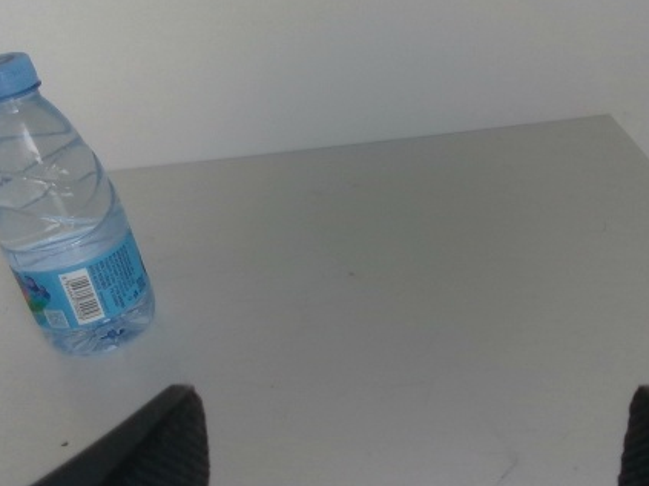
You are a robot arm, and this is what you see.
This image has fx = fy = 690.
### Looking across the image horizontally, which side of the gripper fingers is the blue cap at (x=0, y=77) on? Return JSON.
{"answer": "left"}

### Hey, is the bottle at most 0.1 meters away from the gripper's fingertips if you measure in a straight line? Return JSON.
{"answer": false}

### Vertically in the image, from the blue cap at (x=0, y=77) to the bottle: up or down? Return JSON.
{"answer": "down"}

